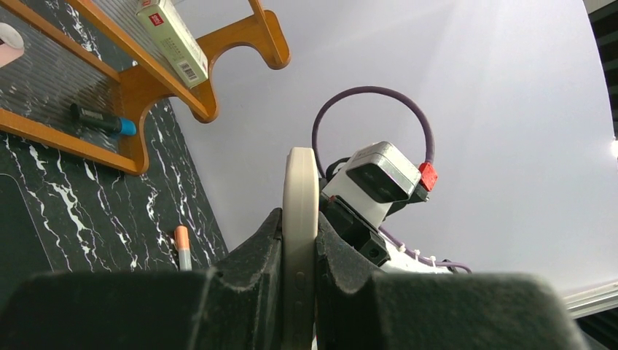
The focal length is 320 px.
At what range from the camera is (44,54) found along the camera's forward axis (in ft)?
1.30

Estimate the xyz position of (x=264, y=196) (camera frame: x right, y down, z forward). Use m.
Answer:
(-0.098, 0.046, 0.794)

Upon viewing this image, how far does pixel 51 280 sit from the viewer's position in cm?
3.3

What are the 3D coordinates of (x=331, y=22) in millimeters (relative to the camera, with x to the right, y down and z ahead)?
(68, -370, 744)

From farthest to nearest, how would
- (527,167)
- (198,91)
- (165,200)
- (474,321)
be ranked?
(527,167)
(165,200)
(198,91)
(474,321)

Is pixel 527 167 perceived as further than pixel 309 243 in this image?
Yes

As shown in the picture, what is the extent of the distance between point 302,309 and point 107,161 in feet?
1.40

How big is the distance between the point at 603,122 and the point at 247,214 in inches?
34.19

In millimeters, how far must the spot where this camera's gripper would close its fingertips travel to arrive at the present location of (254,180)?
653

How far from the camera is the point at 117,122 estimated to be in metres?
0.46

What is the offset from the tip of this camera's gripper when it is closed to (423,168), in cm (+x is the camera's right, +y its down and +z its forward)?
(9.5, -2.5, 9.2)

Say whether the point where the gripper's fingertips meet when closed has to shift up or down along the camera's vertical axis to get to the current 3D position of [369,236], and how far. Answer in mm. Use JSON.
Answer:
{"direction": "down", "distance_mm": 28}

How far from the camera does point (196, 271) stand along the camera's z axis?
0.116 feet

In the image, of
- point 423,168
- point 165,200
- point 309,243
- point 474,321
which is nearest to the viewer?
point 474,321

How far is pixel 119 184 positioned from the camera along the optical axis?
468mm

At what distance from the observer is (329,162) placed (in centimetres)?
77.3

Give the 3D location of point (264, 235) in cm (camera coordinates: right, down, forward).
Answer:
(-1.3, 2.0, 10.7)

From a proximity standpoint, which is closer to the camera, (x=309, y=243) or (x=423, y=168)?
(x=309, y=243)

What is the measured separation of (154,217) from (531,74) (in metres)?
0.86

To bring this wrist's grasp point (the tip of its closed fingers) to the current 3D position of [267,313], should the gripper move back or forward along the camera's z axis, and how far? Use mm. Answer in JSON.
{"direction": "back", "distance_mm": 80}

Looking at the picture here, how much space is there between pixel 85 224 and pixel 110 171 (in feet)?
0.34

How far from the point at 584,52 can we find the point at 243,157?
82.9 cm

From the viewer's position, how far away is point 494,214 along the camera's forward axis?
0.76 m

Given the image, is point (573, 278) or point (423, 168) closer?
point (423, 168)

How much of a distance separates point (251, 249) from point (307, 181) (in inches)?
1.21

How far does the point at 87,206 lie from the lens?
39.6cm

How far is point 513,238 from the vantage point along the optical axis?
76.1 centimetres
